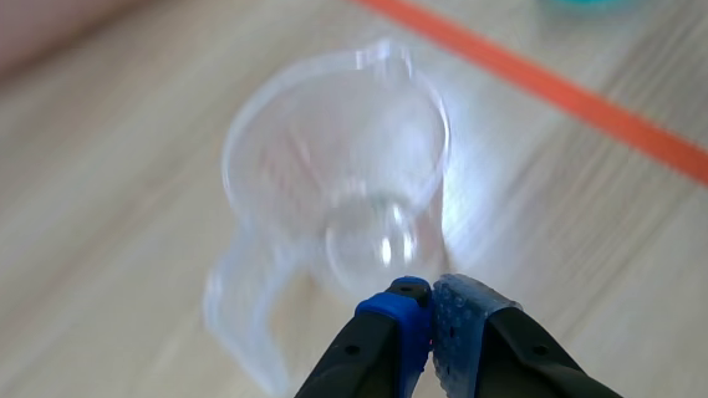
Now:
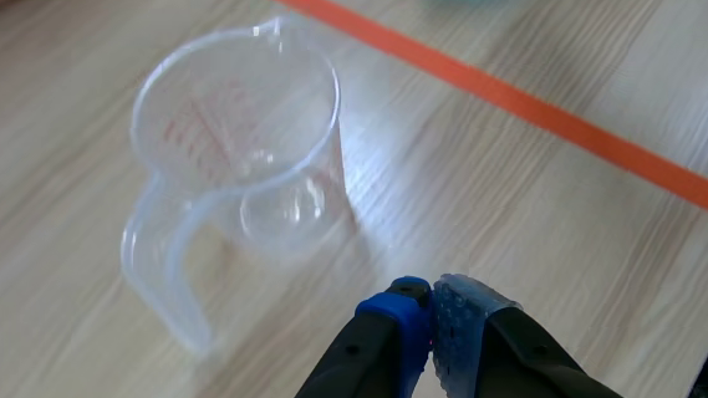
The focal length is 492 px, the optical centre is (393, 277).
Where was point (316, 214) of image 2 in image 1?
[407, 255]
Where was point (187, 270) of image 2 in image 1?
[270, 304]
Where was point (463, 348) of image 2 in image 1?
on the gripper
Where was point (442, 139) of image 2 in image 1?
[552, 175]
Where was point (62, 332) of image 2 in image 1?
[148, 358]
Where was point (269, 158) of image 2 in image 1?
[361, 187]
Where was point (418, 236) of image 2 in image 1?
[519, 287]
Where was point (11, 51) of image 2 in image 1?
[121, 66]
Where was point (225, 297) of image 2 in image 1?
[307, 337]
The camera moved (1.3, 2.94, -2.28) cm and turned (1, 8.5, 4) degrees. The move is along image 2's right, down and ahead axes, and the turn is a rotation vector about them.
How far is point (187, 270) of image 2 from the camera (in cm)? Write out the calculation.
Same point in image 1: (270, 304)
Lens distortion: small
With the camera's turn undone = (270, 304) rotated by (-1, -8.5, -4) degrees = (191, 326)
Shift in y = 326 - 270 = 56 px
Pixels from centre = 326 - 277 = 49 px
Depth = (focal length * move down - pixels from centre * move ahead) / shift = (492 * 2.94 - 49 * (-2.28)) / 56 = (1446.48 - (-111.72)) / 56 = 1558.2 / 56 = 27.8 cm
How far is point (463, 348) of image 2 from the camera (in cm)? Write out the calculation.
Same point in image 1: it moves with the camera, so can't triangulate
Depth ~ 10.6 cm
